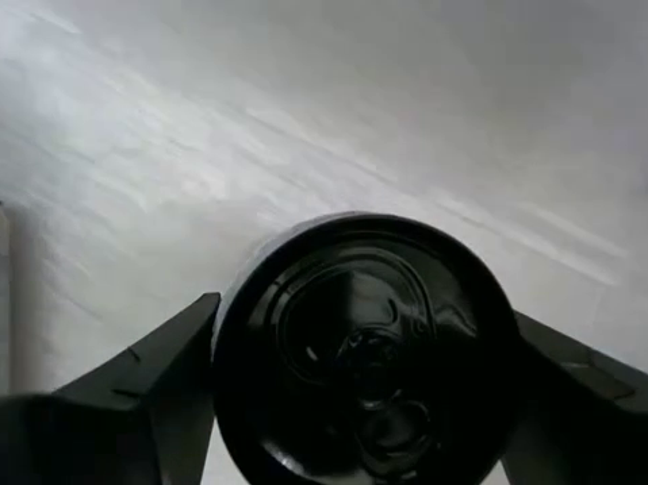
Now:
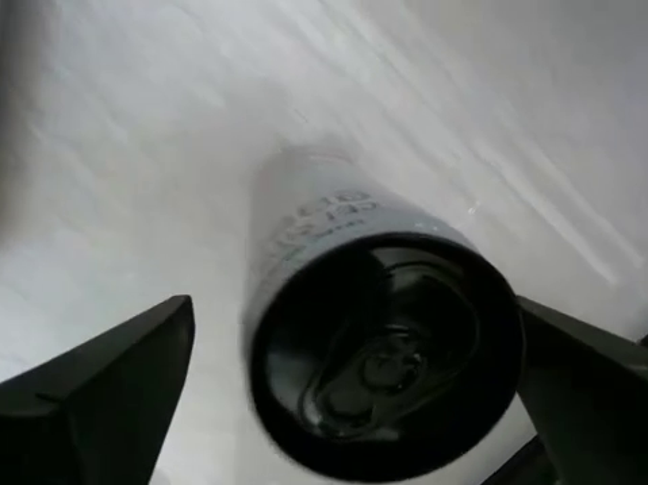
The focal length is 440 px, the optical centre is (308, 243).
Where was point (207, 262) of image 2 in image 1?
hidden
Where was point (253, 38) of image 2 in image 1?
[240, 229]
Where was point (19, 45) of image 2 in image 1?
[37, 298]
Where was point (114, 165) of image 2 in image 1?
hidden
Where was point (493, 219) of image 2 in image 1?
hidden
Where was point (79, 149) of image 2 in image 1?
hidden
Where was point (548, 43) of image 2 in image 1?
[486, 154]
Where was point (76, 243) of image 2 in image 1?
hidden
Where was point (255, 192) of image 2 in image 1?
hidden
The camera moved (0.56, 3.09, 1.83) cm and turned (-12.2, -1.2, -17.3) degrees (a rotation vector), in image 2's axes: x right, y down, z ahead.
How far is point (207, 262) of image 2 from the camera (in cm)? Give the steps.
Same point in image 1: hidden, so can't triangulate
Depth ≈ 23.2 cm
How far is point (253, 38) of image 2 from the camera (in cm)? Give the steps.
Same point in image 1: (240, 229)
Lens distortion: small
Corrected for the turn = (240, 229) rotated by (12.2, 1.2, 17.3) degrees = (269, 116)
Disparity in y = 116 - 38 = 78 px
Pixels from centre = 116 - 243 = -127 px
Depth = (focal length * move down - pixels from centre * move ahead) / disparity = (440 * 3.09 - (-127) * 1.83) / 78 = (1359.6 - (-232.41)) / 78 = 1592.01 / 78 = 20.4 cm
